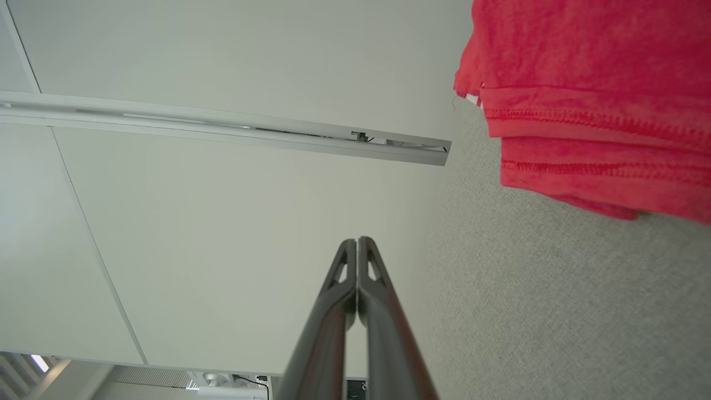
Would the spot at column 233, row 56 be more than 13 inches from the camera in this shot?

yes

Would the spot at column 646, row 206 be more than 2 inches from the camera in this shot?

yes

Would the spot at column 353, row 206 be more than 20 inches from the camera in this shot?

yes

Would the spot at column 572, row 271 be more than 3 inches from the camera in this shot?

yes

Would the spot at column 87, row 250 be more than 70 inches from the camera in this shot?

no

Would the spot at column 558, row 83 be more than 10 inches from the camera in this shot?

no

